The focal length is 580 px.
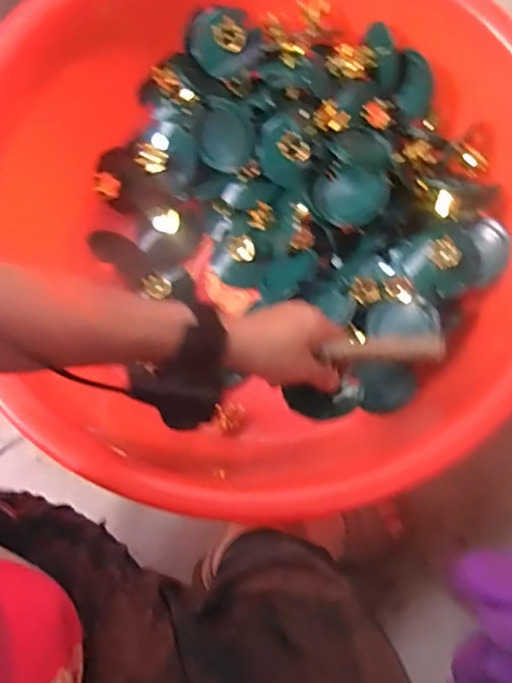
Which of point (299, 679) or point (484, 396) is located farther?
point (484, 396)

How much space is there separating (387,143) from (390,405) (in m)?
0.286

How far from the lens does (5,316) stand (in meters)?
0.381

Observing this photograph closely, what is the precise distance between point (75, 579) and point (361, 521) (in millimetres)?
355

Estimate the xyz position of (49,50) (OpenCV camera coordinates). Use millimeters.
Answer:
(-207, -296, 606)

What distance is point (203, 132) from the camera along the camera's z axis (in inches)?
25.42

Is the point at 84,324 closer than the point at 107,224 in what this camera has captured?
Yes

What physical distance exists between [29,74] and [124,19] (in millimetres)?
115

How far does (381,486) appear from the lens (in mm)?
463

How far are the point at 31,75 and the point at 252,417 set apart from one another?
16.51 inches

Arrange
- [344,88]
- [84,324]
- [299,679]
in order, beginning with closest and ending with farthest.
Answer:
[299,679], [84,324], [344,88]

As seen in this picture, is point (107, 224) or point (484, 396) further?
point (107, 224)

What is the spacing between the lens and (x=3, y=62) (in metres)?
0.579

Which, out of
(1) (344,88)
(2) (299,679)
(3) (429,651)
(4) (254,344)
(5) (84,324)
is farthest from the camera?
(1) (344,88)

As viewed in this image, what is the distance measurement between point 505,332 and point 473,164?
0.204 metres

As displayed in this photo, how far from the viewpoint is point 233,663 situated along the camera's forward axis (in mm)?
245

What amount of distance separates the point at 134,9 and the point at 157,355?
413mm

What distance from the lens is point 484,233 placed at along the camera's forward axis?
0.584 m

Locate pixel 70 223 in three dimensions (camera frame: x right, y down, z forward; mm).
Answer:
(-205, -132, 671)

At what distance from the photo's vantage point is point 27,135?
61.8cm

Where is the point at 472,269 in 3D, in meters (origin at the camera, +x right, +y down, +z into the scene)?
(0.242, -0.081, 0.626)

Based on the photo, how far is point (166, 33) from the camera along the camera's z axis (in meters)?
0.648

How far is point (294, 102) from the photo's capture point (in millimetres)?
640
